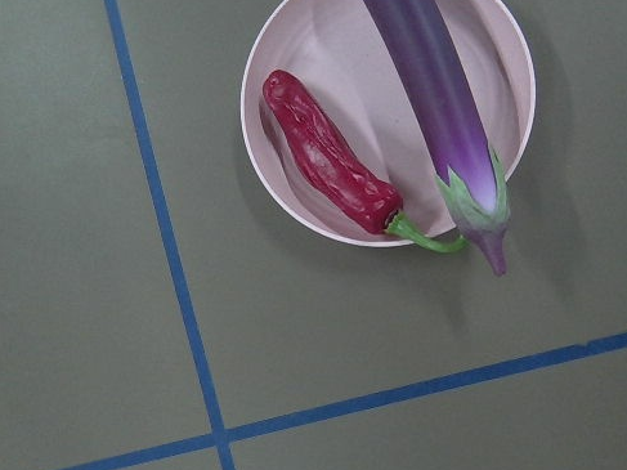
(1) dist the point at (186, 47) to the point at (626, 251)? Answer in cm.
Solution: 35.6 centimetres
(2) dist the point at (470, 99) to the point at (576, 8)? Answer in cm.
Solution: 12.3 centimetres
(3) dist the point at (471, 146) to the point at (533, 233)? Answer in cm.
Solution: 9.2 centimetres
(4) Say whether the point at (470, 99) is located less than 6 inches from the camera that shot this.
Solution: no
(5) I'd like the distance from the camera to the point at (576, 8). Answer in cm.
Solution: 40.7 centimetres
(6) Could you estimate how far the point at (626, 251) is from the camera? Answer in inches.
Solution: 15.3 inches
